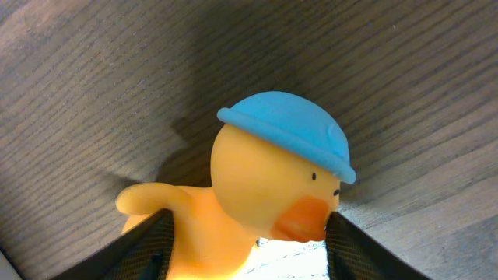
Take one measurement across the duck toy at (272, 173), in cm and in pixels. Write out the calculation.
Real size ~ 7.7 cm
Opposite edges: (170, 259), (335, 121)
Size in the image = sqrt((335 - 170)**2 + (259 - 121)**2) = 215 px
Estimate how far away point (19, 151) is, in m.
0.141
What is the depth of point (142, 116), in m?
0.127
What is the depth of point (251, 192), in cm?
7.8
